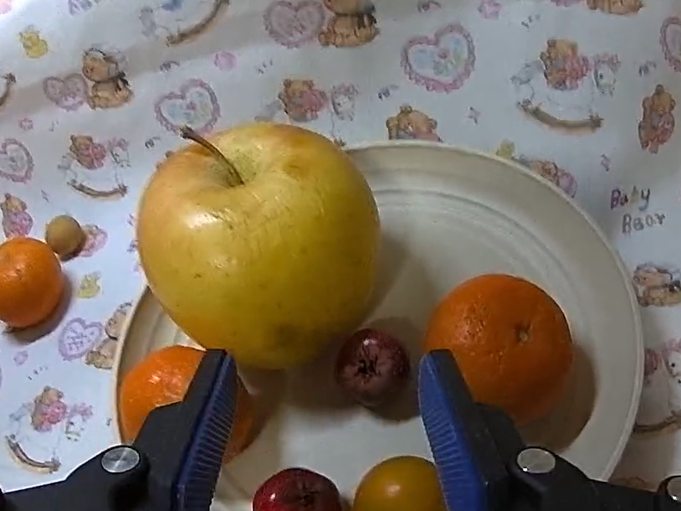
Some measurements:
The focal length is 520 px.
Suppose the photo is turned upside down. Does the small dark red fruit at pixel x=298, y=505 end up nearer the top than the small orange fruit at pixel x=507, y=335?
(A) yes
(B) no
A
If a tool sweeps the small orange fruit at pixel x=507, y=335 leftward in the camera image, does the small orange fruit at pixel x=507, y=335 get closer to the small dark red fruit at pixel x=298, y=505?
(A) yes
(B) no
A
